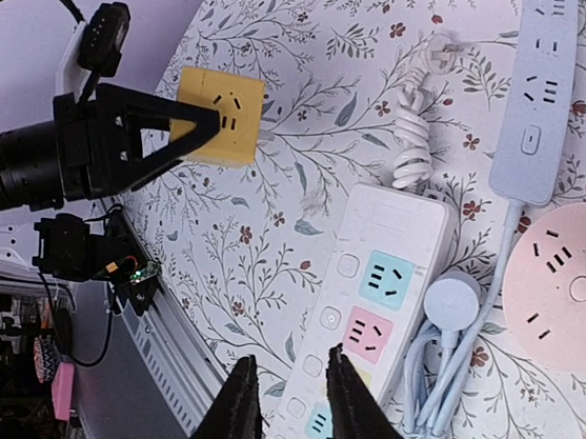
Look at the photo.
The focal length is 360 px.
fingertip plane to the round pink socket = 6 cm
the round pink socket L/R = right
